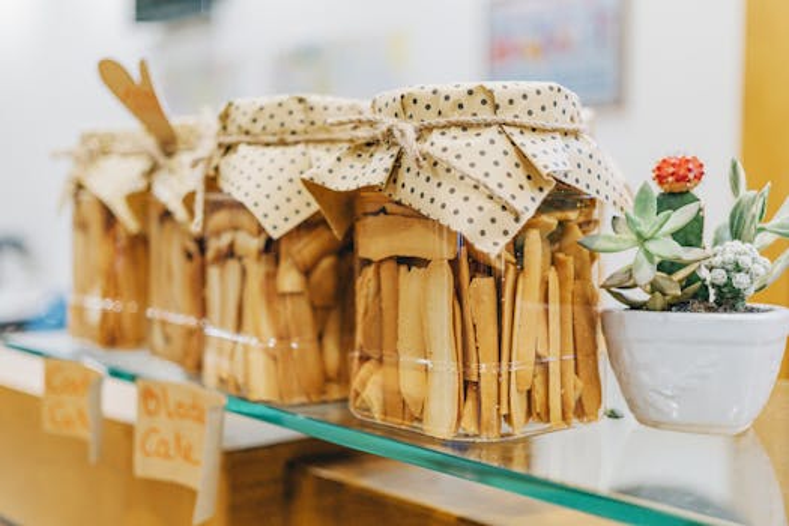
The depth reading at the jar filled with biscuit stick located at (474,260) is 78cm.
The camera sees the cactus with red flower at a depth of 80cm.
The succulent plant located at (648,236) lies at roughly 78cm from the camera.
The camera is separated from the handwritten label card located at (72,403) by 112cm.
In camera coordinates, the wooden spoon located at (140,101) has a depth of 104cm.
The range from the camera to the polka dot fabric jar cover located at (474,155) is 77cm.
